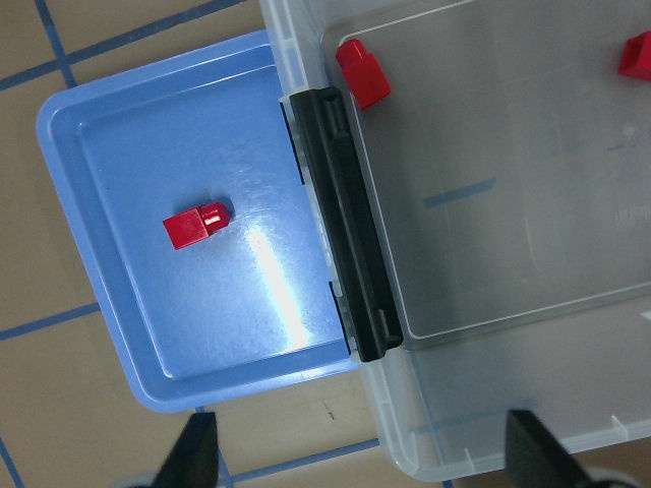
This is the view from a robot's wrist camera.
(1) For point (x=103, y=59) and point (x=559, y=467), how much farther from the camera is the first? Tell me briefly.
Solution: Estimated 34.4 centimeters.
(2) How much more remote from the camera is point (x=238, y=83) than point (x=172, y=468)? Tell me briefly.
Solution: Close to 34.0 centimeters.
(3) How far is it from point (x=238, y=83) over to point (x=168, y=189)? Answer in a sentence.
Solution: They're about 12.6 centimeters apart.
